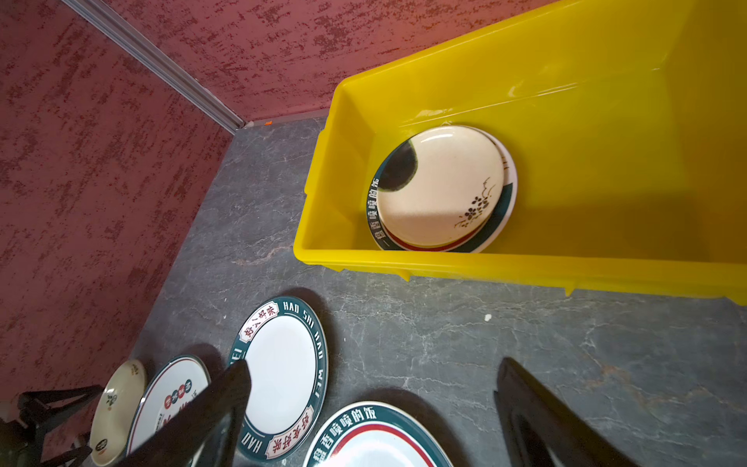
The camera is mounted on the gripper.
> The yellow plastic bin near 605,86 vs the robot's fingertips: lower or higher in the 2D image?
Higher.
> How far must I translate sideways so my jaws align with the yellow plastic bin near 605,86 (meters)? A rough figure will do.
0.25 meters right.
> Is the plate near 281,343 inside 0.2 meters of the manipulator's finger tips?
No.
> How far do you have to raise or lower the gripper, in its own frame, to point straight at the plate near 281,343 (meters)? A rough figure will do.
0.21 meters down.
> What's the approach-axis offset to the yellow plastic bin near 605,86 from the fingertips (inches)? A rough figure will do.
10 inches.
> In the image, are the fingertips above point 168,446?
Yes.
